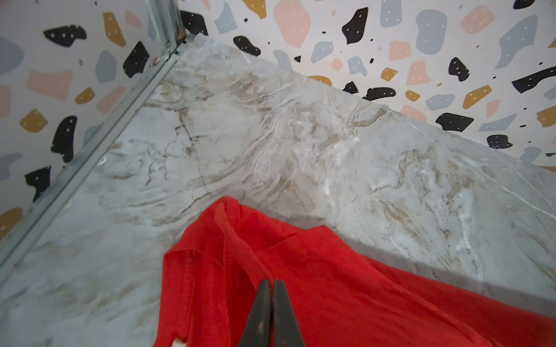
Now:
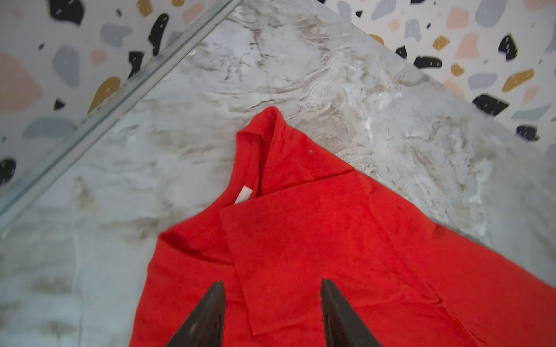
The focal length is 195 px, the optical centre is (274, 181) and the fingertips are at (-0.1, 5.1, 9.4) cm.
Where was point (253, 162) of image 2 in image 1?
[186, 294]
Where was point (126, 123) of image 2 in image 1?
[9, 291]
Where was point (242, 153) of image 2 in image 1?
[171, 284]
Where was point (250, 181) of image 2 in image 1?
[183, 328]
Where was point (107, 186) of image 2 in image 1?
out of view
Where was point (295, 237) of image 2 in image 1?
out of view
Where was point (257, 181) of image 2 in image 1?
[193, 325]
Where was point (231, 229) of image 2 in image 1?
out of view
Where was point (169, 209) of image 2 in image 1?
out of view
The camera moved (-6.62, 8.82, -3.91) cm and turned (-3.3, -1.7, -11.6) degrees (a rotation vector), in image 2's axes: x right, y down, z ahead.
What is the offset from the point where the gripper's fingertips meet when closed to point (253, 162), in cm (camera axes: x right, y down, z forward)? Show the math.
In image 1: (186, 294)
Lens distortion: small
Corrected for the turn = (186, 294) rotated by (3.3, 1.7, 11.6) degrees = (176, 260)
Shift in y = 260 − 162 = 98 px
Pixels from centre = 260 − 181 = 79 px
Depth = (focal length × move down − pixels from centre × move ahead) / shift = (195 × 8.82 − 79 × (-3.91)) / 98 = (1719.9 − (-308.89)) / 98 = 2028.79 / 98 = 20.7 cm
Right of the camera = (x − centre x) × depth / focal length = (253 − 274) × 20.7 / 195 = -2.2 cm
Down from the camera = (y − centre y) × depth / focal length = (162 − 181) × 20.7 / 195 = -2.0 cm
From the fingertips = (right, down, depth) − fingertips = (-2.2, -2.0, 20.7) − (-0.1, 5.1, 9.4) = (-2.1, -7.1, 11.3) cm
Between the fingers? no
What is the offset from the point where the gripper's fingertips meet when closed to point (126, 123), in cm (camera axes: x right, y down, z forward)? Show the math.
In image 1: (9, 291)
Lens distortion: small
Corrected for the turn = (9, 291) rotated by (3.3, 1.7, 11.6) degrees = (16, 222)
Shift in x = 16 − 126 = -110 px
Pixels from centre = 16 − 274 = -258 px
Depth = (focal length × move right − pixels from centre × move ahead) / shift = (195 × (-6.62) − (-258) × (-3.91)) / (-110) = (-1290.9 − 1008.78) / (-110) = -2299.68 / (-110) = 20.9 cm
Right of the camera ≈ -15.9 cm
Down from the camera ≈ -5.8 cm
From the fingertips = (right, down, depth) − fingertips = (-15.9, -5.8, 20.9) − (-0.1, 5.1, 9.4) = (-15.8, -10.9, 11.5) cm
Between the fingers? no
